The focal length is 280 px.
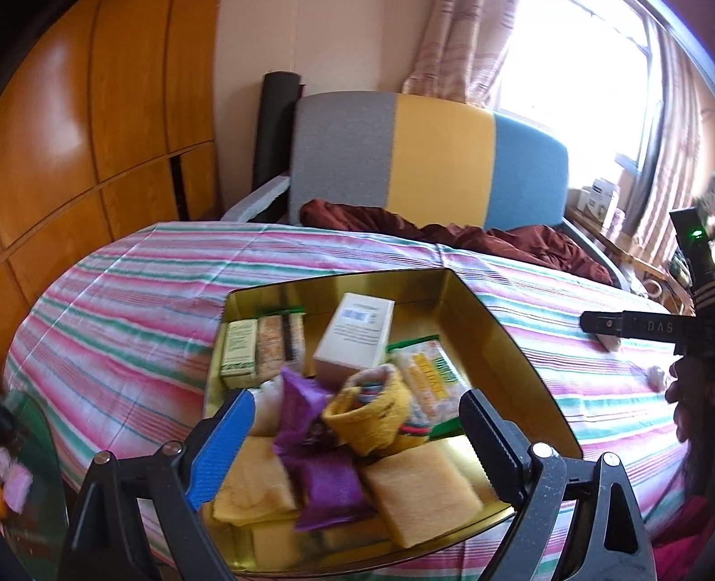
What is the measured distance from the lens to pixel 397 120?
2.860ft

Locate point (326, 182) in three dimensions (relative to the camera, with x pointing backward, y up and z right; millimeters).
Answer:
(-981, 405, -116)

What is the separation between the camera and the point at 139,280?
39.1 cm

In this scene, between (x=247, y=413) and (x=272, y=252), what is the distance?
397mm

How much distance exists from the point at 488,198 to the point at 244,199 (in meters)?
0.850

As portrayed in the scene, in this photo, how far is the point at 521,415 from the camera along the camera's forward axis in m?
0.221

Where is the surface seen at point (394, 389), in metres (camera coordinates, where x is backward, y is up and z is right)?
(-0.177, -0.066, 0.025)

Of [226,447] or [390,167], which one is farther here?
[390,167]

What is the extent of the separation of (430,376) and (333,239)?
0.334 meters

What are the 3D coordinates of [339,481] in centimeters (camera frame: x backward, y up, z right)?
(-14.7, -12.2, -1.2)

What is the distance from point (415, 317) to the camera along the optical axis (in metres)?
0.342

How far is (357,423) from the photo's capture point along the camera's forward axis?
16.0 centimetres

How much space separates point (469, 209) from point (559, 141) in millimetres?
576

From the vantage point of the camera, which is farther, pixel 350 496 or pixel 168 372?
pixel 168 372

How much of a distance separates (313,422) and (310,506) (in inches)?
2.37

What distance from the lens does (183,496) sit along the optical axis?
0.043 m

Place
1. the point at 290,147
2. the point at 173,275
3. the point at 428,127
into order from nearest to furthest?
the point at 173,275 < the point at 428,127 < the point at 290,147

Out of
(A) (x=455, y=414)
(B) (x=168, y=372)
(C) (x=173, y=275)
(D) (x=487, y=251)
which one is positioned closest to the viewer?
(A) (x=455, y=414)

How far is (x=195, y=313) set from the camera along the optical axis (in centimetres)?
33.0

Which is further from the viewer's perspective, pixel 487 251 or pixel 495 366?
pixel 487 251

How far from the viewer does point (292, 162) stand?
96.4cm

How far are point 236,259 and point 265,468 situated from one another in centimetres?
37.2

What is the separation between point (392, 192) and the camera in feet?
3.172
